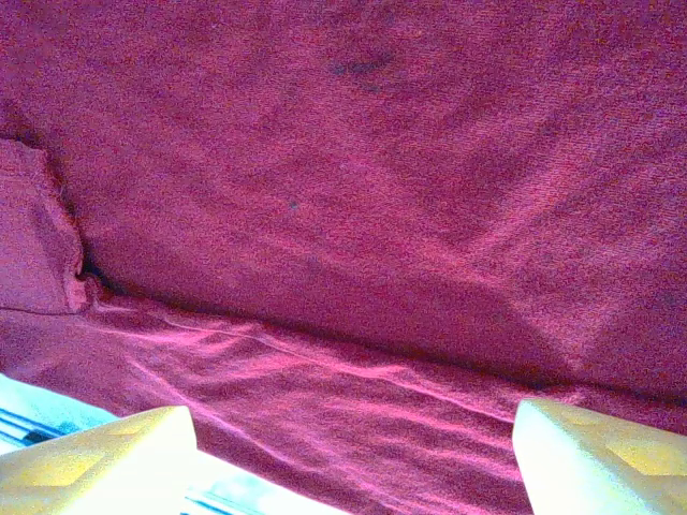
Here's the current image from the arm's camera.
closer to camera: the point at (556, 72) or the point at (262, 202)?

the point at (556, 72)

How far off is the point at (89, 48) from whoever took this picture? Use cm. A rough figure will do. Write numbers in words.

eighteen centimetres

how far away is the point at (84, 238) from the camera in this shot
Use cm. A rough figure will do. Write numbers in words.

twenty-four centimetres

Tell me the distance from the viewpoint to the point at (424, 82). Use cm. A rough figure will do. Write numbers in words.

thirteen centimetres

How far from the camera would you say the point at (590, 39) is? Use cm. A rough figure will do. Write numbers in words.

eleven centimetres

